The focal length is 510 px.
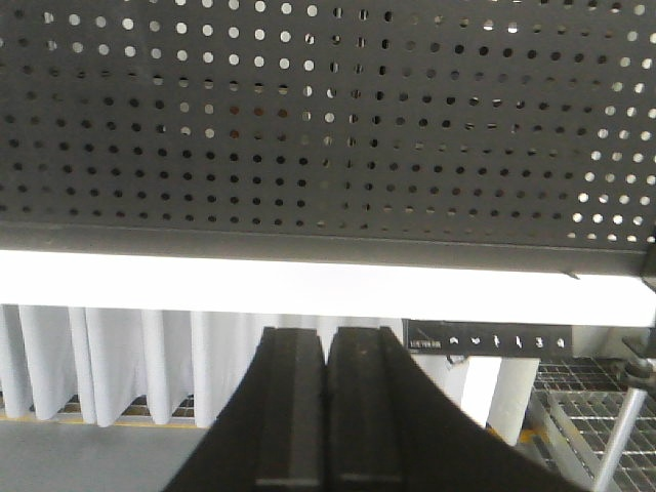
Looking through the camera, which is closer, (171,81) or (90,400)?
(171,81)

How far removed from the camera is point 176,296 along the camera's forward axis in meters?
0.368

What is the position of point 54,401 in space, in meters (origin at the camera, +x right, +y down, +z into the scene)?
(-0.681, 0.429, 1.284)

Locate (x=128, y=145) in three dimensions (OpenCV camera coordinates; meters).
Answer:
(-0.135, -0.058, 0.348)

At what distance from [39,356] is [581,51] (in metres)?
1.294

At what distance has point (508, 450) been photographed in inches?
2.88

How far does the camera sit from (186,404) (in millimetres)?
1352

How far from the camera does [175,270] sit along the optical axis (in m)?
0.380

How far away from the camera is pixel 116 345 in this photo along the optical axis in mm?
1234

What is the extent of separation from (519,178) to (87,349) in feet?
3.755

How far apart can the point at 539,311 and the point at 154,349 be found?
1.034m

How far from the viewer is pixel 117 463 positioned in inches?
47.87

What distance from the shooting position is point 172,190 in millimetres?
363

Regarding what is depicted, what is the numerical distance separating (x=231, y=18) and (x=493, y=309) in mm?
275

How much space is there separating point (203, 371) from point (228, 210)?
964 millimetres

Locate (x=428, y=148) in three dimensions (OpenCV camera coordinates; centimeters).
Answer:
(7.2, -5.8, 35.8)

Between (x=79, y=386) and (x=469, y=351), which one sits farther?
(x=79, y=386)

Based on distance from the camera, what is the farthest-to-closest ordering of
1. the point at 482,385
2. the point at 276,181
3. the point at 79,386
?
the point at 79,386
the point at 482,385
the point at 276,181

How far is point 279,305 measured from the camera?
37.4cm

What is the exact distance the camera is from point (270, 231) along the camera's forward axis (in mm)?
381

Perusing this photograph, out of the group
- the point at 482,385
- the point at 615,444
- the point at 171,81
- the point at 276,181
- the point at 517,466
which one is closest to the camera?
the point at 517,466

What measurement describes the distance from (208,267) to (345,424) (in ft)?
1.048

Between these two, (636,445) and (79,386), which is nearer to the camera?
(636,445)
